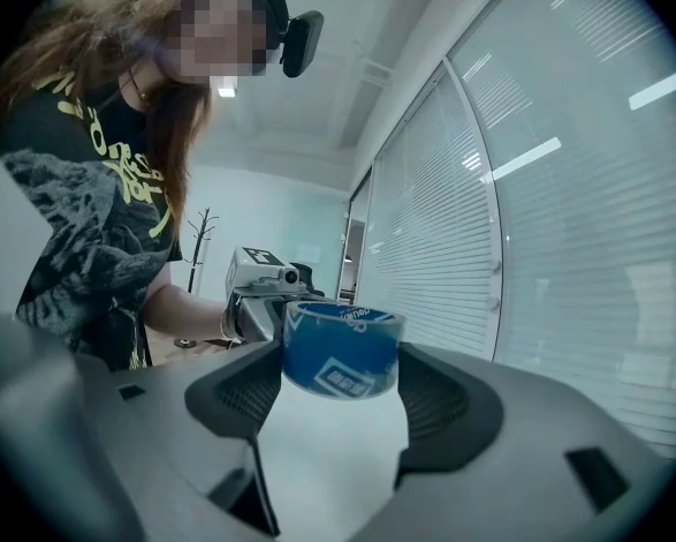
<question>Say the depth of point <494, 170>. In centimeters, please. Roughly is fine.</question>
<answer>Approx. 37 centimeters.</answer>
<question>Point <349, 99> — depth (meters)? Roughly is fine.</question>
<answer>Approx. 1.61 meters.</answer>
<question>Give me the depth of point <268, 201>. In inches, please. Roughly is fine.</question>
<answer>Approx. 86 inches.</answer>
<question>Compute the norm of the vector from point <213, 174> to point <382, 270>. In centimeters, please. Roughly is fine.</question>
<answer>Approx. 278 centimeters.</answer>
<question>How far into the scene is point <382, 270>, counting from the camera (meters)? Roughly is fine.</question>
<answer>Approx. 1.05 meters.</answer>
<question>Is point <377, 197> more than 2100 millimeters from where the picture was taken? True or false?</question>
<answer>False.</answer>
